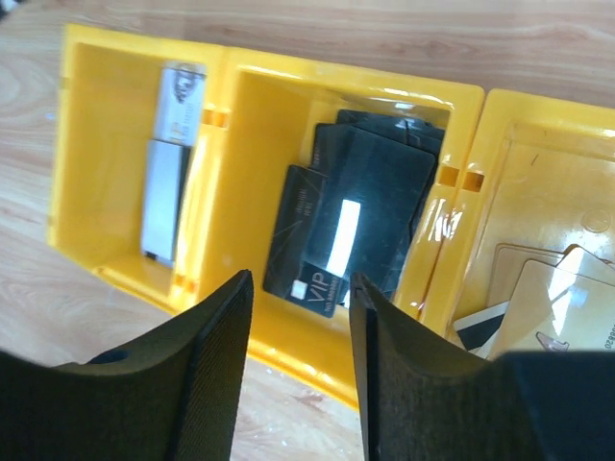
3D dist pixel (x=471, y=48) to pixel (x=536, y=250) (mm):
113
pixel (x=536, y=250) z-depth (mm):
211
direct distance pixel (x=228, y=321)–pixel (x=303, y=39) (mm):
214
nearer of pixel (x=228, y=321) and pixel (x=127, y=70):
pixel (x=228, y=321)
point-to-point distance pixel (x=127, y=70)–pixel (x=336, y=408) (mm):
266
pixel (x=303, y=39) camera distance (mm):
264
